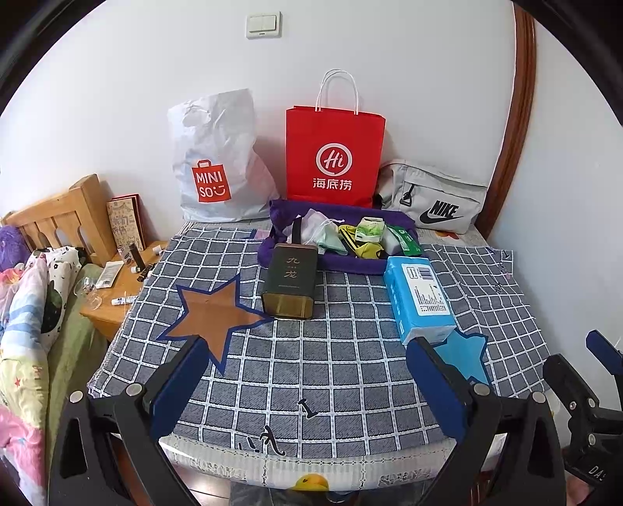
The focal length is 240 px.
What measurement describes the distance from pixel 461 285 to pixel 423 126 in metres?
0.460

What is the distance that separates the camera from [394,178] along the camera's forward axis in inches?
22.24

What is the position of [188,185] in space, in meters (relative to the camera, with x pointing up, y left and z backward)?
(0.201, 0.282, -0.493)

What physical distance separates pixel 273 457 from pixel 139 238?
2.766 feet

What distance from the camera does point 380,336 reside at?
1.217 feet

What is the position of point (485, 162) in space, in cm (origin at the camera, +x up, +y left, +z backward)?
(37.4, -61.2, -59.4)

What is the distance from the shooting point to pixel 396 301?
0.387m

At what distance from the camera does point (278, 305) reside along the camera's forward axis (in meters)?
0.368

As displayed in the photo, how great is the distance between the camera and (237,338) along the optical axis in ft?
1.153

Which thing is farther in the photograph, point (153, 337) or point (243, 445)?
point (153, 337)

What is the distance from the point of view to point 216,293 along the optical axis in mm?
414

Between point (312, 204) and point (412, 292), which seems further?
point (312, 204)

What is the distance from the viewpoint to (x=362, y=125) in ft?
1.513

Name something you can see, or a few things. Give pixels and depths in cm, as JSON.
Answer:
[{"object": "green wipes pack", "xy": [405, 241], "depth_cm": 49.1}, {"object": "purple tray", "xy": [351, 265], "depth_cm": 45.8}, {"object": "grey Nike bag", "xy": [436, 199], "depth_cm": 55.5}, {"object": "red paper bag", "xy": [335, 156], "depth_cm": 51.5}, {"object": "white Miniso bag", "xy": [218, 164], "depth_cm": 43.8}, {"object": "dark green tin", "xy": [289, 280], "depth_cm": 36.5}]

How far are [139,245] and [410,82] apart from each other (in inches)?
41.13

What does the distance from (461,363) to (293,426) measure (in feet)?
0.953

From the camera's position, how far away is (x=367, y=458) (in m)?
0.230

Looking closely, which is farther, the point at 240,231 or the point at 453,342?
the point at 240,231
